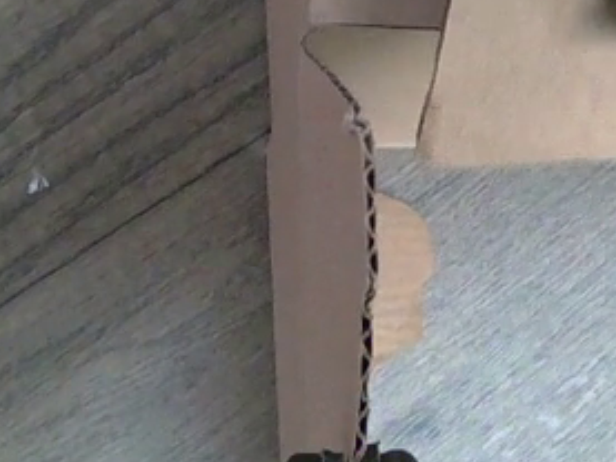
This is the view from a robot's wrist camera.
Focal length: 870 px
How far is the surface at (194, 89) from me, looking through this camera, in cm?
~24.0 cm
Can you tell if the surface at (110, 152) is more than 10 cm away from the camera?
yes
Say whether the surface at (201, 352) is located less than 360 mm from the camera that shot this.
yes
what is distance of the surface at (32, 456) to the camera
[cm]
~23.2 cm
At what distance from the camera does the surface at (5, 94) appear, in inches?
~9.2 in
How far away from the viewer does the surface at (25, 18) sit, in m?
~0.236 m
